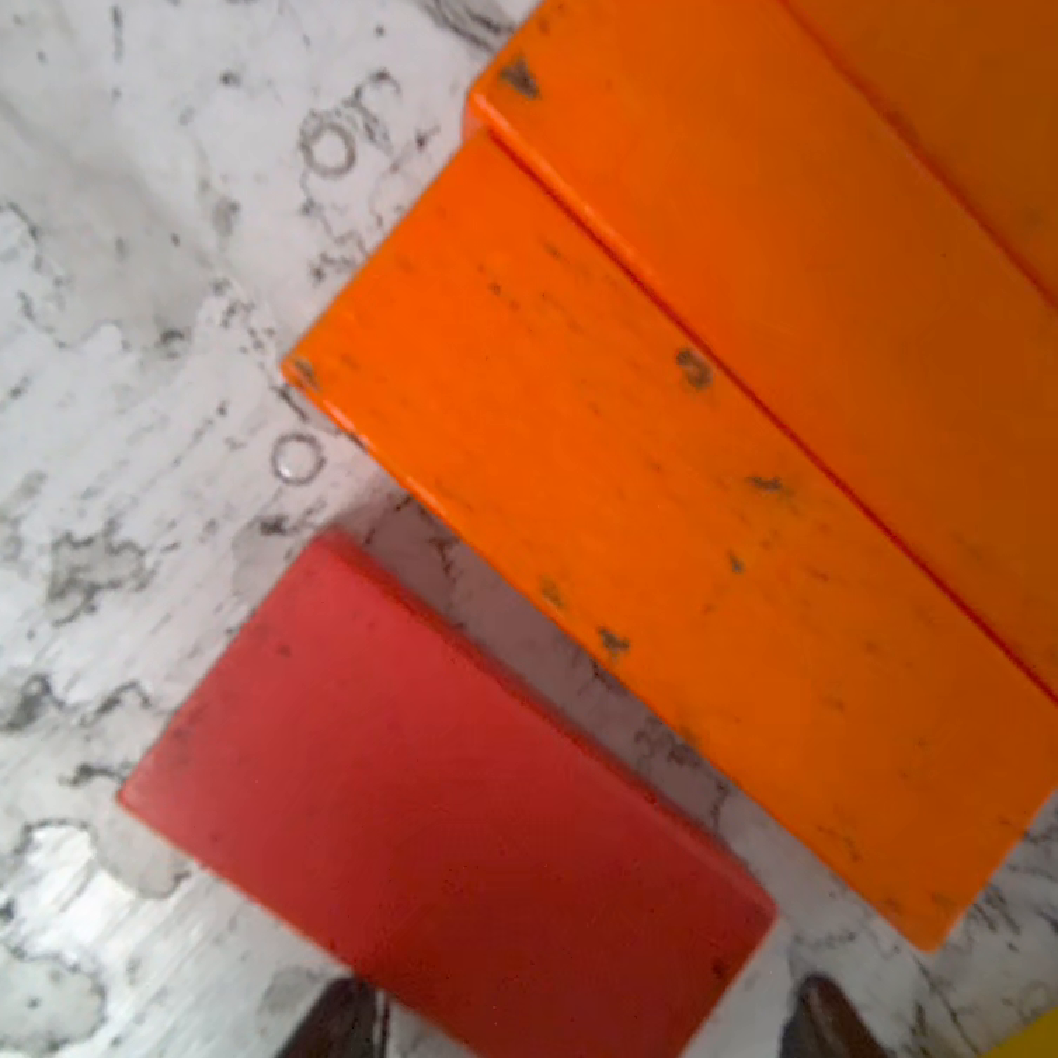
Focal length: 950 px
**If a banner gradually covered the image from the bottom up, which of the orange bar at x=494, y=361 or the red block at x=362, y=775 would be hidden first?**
the red block

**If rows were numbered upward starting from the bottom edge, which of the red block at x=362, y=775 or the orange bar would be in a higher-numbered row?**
the orange bar

